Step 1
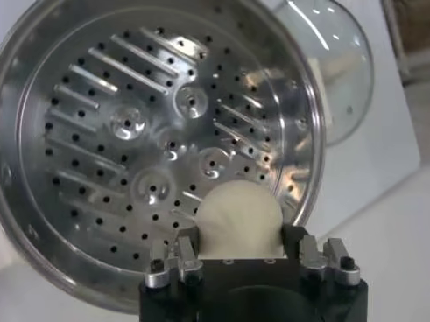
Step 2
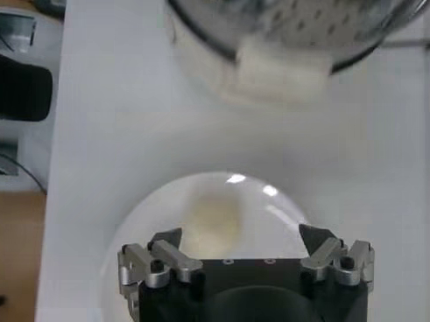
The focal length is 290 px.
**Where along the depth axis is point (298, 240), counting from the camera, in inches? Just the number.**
16.3

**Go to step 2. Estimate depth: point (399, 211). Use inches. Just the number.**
17.6

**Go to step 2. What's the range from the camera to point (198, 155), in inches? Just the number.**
17.0

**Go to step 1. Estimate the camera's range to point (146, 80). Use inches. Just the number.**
12.1

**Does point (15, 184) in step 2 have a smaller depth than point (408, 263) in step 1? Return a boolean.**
false

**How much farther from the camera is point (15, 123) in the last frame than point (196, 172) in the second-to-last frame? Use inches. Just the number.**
21.9

